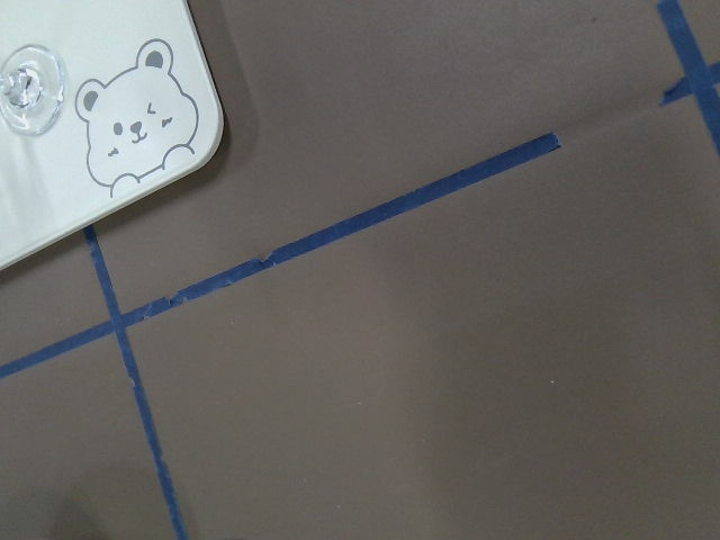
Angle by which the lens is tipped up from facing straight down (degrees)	19°
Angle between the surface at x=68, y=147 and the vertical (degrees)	89°
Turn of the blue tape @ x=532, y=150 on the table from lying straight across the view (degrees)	20°
